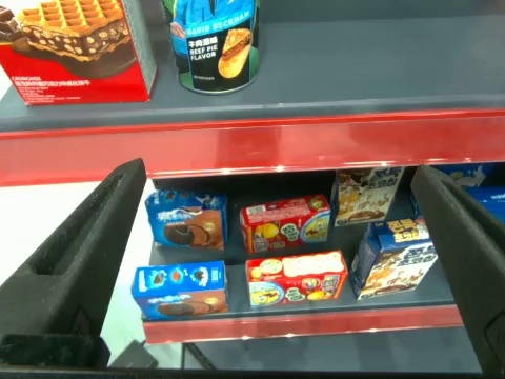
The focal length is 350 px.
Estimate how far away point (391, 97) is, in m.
0.254
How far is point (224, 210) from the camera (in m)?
0.571
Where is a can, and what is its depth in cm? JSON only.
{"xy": [213, 24], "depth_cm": 22.8}
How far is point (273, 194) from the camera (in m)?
0.610
